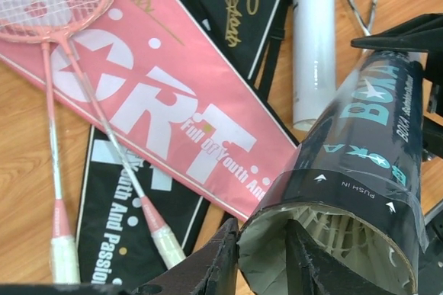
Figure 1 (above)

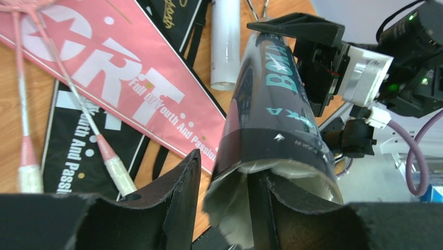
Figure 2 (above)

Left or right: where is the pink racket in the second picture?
left
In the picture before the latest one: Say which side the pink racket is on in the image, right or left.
left
